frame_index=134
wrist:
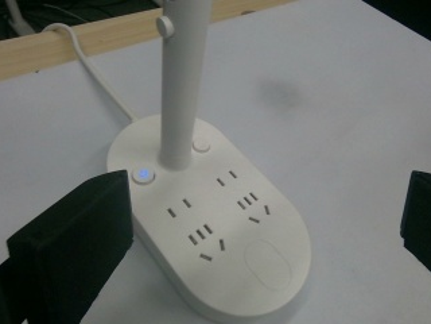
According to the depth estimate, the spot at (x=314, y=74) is 38.3 cm from the camera.
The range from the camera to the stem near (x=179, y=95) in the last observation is 16.8 cm.
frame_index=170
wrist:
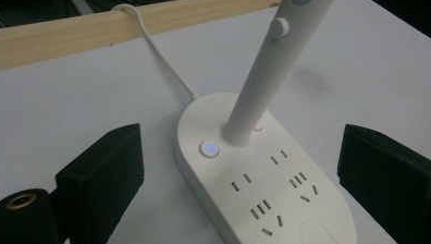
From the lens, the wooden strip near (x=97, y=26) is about 32.3 cm away.
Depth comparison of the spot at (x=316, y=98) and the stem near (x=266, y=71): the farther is the spot at (x=316, y=98).
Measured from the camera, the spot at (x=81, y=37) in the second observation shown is 30.5 cm away.
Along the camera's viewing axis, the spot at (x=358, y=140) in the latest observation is 8.3 cm out.
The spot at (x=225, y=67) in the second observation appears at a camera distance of 30.2 cm.
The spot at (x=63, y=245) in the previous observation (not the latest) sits 6.4 cm from the camera.
